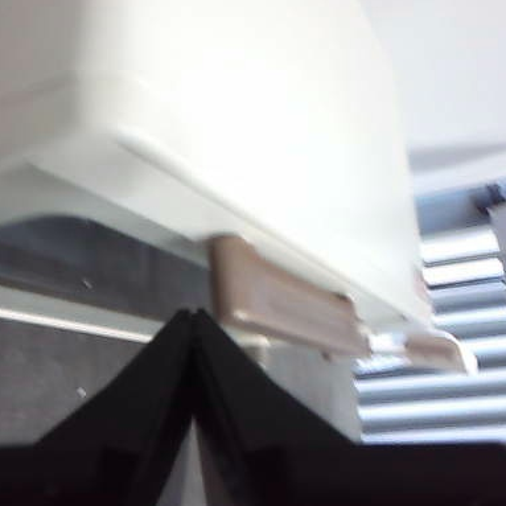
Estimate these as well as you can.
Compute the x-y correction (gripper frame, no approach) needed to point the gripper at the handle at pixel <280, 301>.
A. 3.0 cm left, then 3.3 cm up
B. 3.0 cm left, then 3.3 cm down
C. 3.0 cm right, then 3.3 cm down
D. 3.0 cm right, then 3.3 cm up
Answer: C
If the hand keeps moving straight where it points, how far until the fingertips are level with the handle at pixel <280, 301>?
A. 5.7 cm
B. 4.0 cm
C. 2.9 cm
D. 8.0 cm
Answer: D
